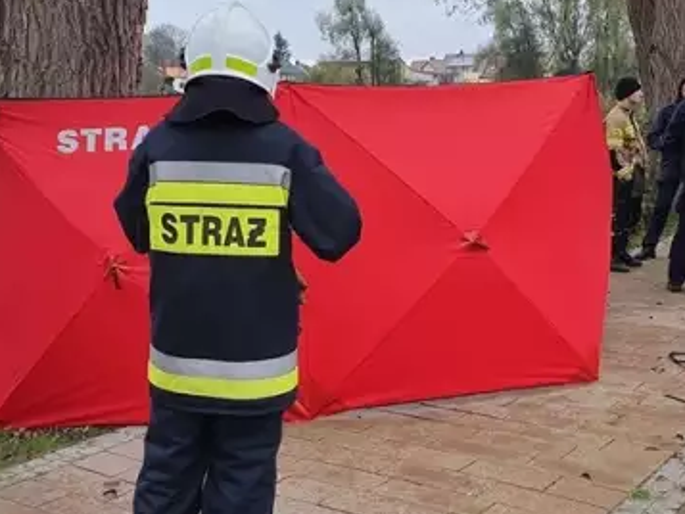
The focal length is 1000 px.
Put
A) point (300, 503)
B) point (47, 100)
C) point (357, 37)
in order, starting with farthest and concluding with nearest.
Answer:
point (357, 37) → point (47, 100) → point (300, 503)

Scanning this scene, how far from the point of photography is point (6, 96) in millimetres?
5662

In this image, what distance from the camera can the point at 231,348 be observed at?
3.18m

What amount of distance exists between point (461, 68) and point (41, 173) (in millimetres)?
44743

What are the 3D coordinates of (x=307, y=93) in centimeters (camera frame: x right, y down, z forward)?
(-18, -88, 532)

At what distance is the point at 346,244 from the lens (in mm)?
3219

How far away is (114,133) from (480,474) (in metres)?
2.55

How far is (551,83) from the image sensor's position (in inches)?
231

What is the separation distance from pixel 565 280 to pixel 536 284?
25 cm

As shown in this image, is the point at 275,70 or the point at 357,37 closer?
the point at 275,70

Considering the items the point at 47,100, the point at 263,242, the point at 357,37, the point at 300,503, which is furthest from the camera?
the point at 357,37

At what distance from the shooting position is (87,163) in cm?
525

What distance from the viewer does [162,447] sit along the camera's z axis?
327 centimetres

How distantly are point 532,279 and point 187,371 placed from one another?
9.47 ft

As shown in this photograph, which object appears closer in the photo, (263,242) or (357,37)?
(263,242)

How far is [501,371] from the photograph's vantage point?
18.8ft

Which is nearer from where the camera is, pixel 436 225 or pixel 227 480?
pixel 227 480

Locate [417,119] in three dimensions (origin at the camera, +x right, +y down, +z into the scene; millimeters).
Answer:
(421, -769, 5563)

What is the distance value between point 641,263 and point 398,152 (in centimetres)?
532

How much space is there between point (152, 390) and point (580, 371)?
330cm

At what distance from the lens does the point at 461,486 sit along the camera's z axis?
4455 millimetres

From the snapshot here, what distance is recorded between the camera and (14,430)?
206 inches

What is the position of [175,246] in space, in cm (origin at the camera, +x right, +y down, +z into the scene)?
(-53, -3, 321)
